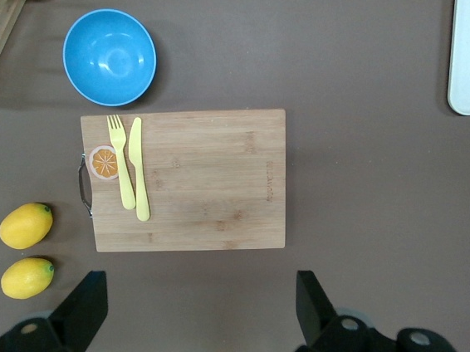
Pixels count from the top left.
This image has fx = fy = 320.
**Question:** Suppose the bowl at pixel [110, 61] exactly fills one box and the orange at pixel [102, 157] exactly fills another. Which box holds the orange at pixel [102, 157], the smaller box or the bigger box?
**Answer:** The smaller box

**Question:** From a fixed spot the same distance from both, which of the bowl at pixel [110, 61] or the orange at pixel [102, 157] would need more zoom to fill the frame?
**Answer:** The orange

